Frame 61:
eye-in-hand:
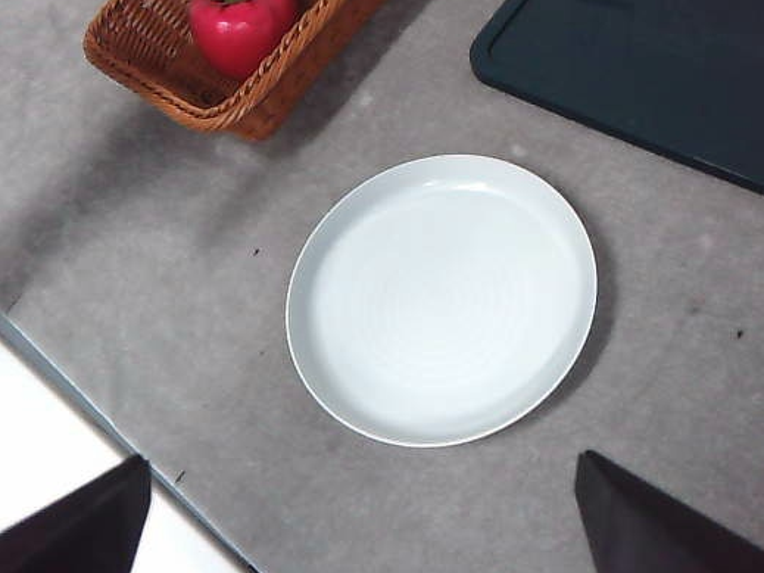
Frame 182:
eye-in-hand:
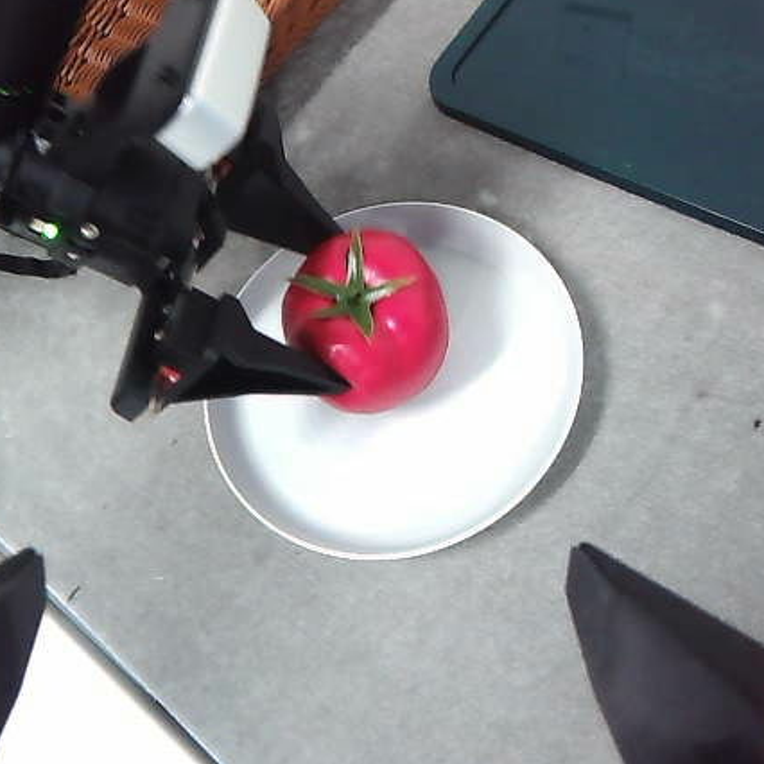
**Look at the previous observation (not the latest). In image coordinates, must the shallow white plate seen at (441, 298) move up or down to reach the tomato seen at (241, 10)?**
up

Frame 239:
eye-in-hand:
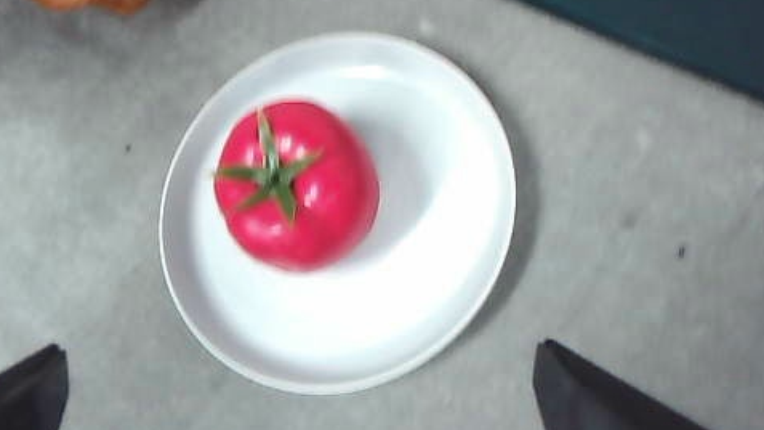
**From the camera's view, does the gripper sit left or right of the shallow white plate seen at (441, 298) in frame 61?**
left

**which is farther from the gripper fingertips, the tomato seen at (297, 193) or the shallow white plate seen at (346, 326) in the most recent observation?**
the shallow white plate

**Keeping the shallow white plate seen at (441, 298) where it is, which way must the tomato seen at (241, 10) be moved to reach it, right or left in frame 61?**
right

